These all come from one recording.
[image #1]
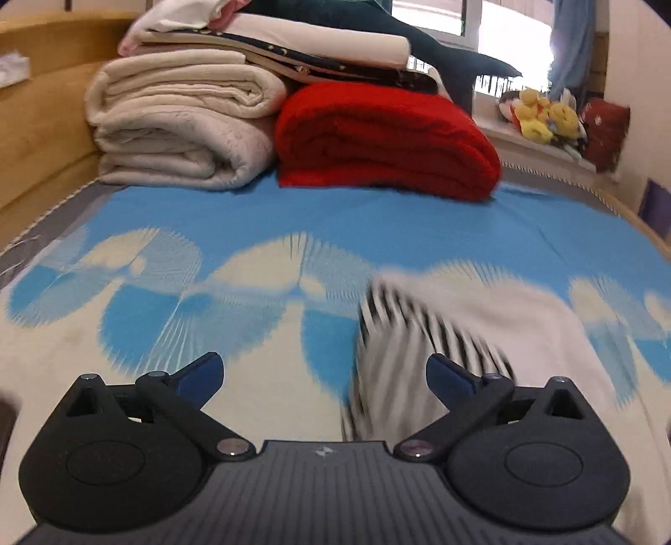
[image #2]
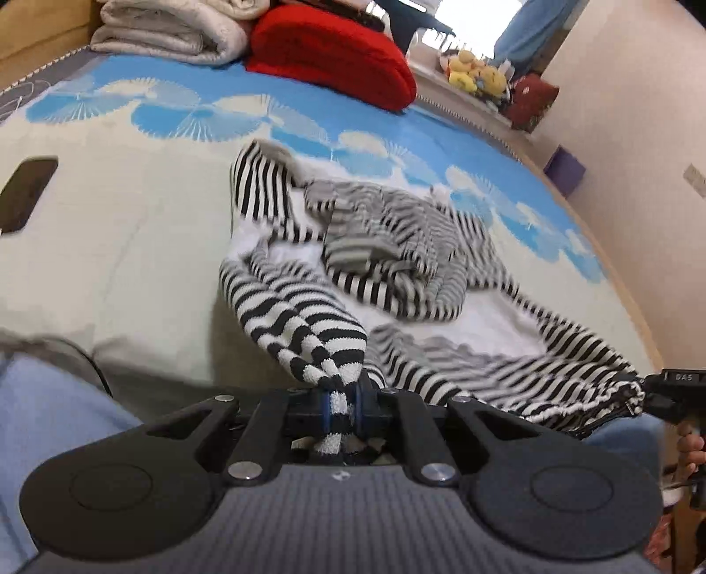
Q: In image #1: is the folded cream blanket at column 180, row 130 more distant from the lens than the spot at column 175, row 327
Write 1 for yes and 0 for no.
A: 1
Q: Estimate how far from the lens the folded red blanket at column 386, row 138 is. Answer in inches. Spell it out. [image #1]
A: twenty-six inches
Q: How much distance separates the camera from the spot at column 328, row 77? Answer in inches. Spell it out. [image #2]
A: thirty-five inches
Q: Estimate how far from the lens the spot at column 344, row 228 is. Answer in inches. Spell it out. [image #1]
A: twenty-four inches
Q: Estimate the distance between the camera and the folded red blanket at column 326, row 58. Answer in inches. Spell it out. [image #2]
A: thirty-three inches
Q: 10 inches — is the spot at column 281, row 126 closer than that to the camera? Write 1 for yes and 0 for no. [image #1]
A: 0
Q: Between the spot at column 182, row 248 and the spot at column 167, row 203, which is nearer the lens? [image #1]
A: the spot at column 182, row 248
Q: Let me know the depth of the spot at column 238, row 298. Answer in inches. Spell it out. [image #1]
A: seventeen inches
